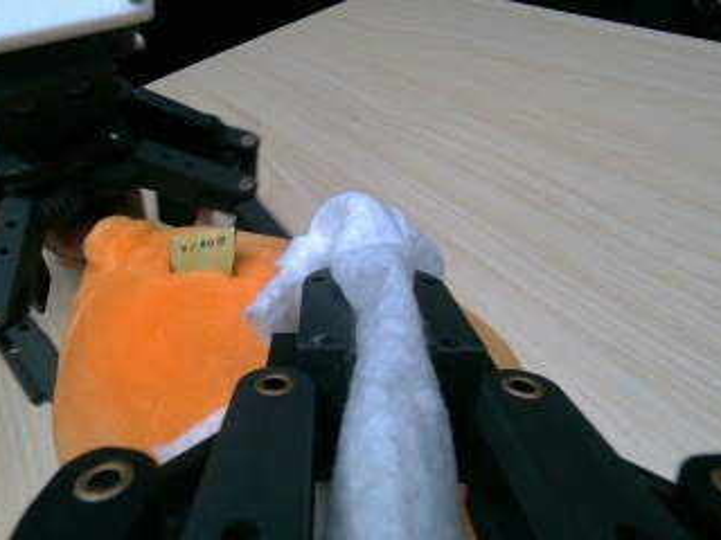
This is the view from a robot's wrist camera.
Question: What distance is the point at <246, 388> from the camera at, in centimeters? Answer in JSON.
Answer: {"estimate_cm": 6.7}

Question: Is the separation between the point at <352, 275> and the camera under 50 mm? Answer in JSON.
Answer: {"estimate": false}

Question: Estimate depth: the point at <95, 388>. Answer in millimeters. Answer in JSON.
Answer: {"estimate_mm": 100}

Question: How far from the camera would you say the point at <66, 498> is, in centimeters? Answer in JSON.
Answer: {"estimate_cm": 5.0}

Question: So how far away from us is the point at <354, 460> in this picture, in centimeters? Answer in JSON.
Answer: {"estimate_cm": 6.5}

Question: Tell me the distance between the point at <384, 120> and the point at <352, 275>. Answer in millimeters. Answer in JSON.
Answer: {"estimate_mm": 309}

